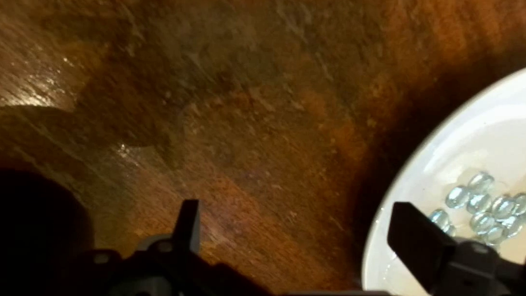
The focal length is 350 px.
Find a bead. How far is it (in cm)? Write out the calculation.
Pixel: (457, 199)
Opposite edges: (448, 206), (466, 188)
Size in the image = √((466 - 448)² + (206 - 188)²) = 25 px
Actual size ≈ 1.8 cm
Distance = focal length · actual size / size in the image = 350 · 1.8 / 25 = 25.2 cm
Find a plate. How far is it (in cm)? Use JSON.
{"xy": [480, 140], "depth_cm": 23.9}
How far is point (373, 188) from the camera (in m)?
0.239
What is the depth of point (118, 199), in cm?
18.4
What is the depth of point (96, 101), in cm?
16.0
